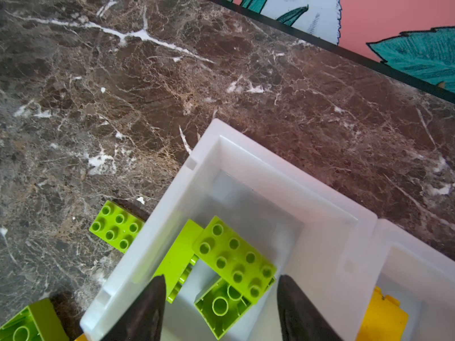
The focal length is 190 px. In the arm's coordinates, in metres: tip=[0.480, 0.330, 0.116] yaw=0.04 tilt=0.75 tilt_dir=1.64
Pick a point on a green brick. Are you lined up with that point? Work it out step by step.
Green brick: at (232, 257)
Spot straight below the gripper: (220, 268)
Error right in the image ≈ 0.009 m
Error up in the image ≈ 0.008 m
Image right, in the arm's axes = (cos(yaw), sin(yaw)) = (cos(0.04), sin(0.04)) = (0.999, 0.040)
Image up, in the arm's axes = (-sin(yaw), cos(yaw)) = (-0.040, 0.999)
Move = error right × image right + error up × image up = 0.009 × (0.999, 0.040) + 0.008 × (-0.040, 0.999) = (0.009, 0.008) m
Target = tip + move = (0.480, 0.330) + (0.009, 0.008) = (0.489, 0.338) m
Distance to move = √(0.009² + 0.008²) = 0.012 m
Lined up (within 0.02 m)? 0.012 < 0.02, so yes
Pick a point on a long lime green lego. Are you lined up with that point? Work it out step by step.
Long lime green lego: at (117, 226)
Spot straight below the gripper: (220, 268)
Error right in the image ≈ -0.100 m
Error up in the image ≈ 0.031 m
Image right, in the arm's axes = (cos(yaw), sin(yaw)) = (cos(0.04), sin(0.04)) = (0.999, 0.040)
Image up, in the arm's axes = (-sin(yaw), cos(yaw)) = (-0.040, 0.999)
Move = error right × image right + error up × image up = -0.100 × (0.999, 0.040) + 0.031 × (-0.040, 0.999) = (-0.101, 0.027) m
Target = tip + move = (0.480, 0.330) + (-0.101, 0.027) = (0.379, 0.357) m
Distance to move = √((-0.101)² + 0.027²) = 0.105 m
Lined up (within 0.02 m)? 0.105 ≥ 0.02, so no
